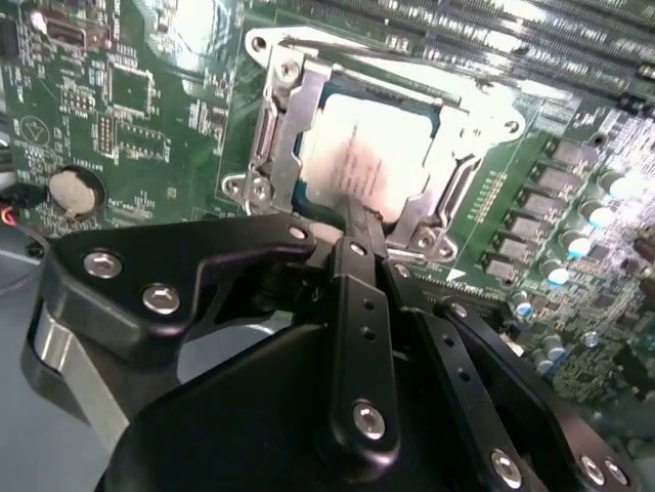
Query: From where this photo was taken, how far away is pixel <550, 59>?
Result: 13.4 cm
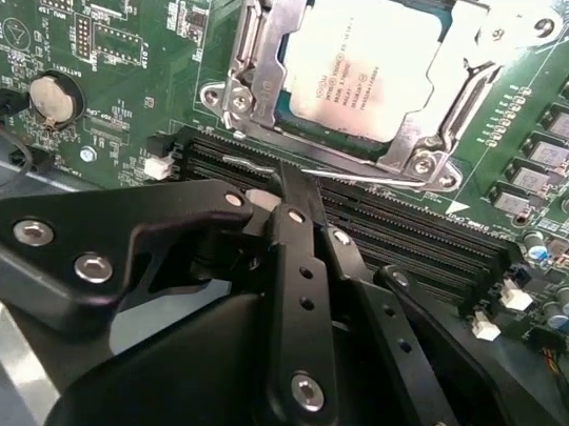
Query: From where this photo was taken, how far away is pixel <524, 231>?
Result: 16.5 cm
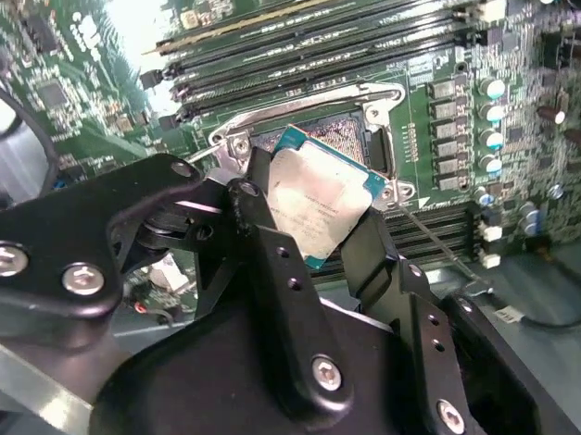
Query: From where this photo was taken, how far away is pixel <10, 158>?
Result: 21.8 cm
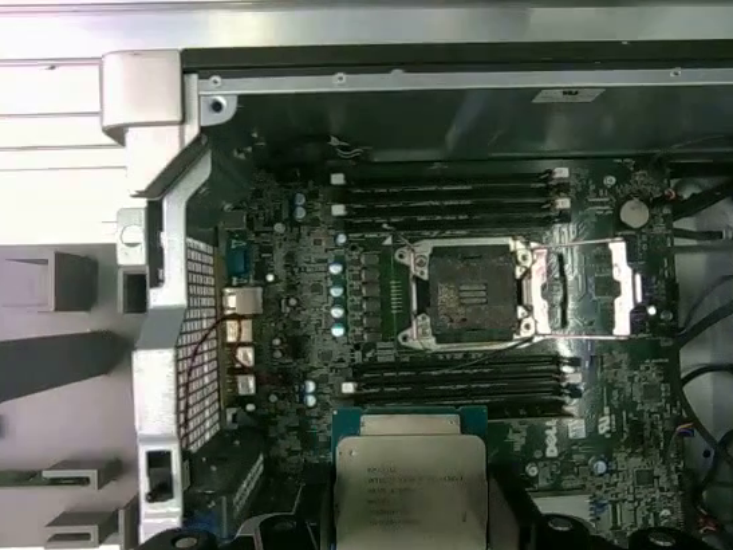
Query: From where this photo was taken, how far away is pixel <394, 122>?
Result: 27.7 cm
